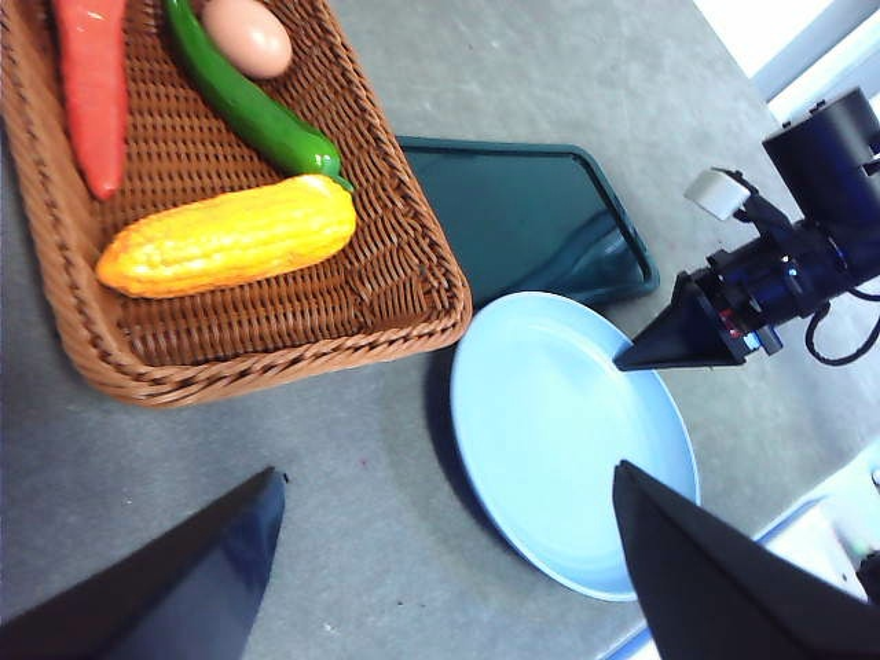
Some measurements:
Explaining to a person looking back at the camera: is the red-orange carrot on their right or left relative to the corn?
right
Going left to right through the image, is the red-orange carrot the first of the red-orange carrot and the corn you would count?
yes
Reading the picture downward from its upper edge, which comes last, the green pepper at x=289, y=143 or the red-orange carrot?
the green pepper
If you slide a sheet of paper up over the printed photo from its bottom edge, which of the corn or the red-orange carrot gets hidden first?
the corn
